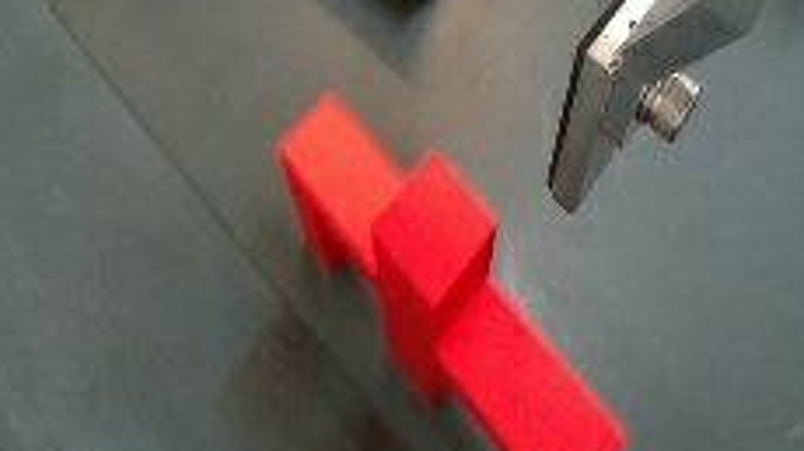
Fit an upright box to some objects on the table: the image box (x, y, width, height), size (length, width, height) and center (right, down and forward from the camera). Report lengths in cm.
- red plastic block: [374, 154, 122, 248], [3.5, 3.2, 10.1], [1.3, 1.9, 22.3] cm

